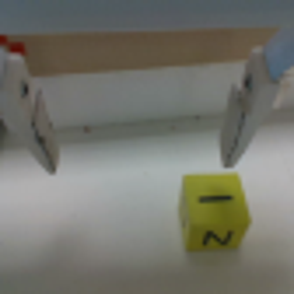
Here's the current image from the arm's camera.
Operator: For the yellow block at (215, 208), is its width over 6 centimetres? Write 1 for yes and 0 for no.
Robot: 0
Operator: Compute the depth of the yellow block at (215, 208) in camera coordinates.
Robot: 20.3 centimetres.
